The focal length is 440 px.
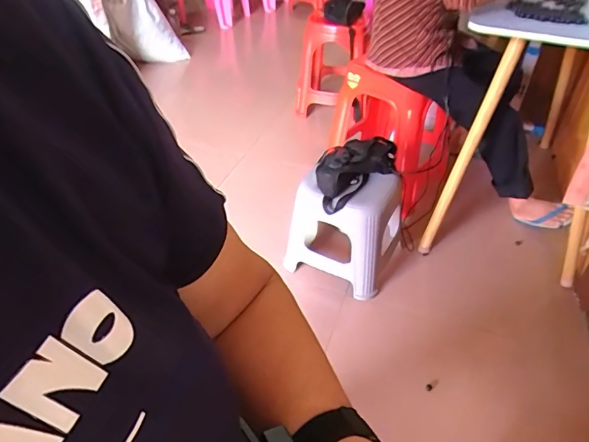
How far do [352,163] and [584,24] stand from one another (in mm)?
733

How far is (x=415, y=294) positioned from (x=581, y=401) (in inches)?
20.01

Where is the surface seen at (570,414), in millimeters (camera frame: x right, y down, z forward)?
(638, 446, 975)

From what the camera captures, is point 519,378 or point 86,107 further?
point 519,378

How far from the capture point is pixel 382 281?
1.40m

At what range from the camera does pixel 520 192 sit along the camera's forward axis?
1.49 meters

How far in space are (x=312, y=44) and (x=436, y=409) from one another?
1648 millimetres

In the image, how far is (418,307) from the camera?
4.333 feet

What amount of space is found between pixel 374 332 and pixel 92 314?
1.15 m

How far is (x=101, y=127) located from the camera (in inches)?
7.72

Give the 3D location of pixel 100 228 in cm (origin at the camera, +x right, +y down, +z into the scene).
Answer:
(-7.7, 0.3, 18.5)

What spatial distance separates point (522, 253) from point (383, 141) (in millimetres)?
733

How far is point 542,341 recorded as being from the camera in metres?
1.16

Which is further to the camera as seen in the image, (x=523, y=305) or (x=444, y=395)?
(x=523, y=305)

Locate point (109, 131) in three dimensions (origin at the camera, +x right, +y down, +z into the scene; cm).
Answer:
(-7.9, -3.8, 19.8)

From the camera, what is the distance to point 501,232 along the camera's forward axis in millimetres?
1631

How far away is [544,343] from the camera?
1.16 metres

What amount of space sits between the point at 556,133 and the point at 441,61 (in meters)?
0.90

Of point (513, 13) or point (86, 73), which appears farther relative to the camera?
point (513, 13)

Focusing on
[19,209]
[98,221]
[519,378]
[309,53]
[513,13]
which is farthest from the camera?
[309,53]

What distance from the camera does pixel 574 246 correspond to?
129.5 centimetres

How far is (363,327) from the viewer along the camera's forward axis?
1276mm

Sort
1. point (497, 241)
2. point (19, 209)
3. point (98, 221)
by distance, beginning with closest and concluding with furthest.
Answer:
point (19, 209) → point (98, 221) → point (497, 241)
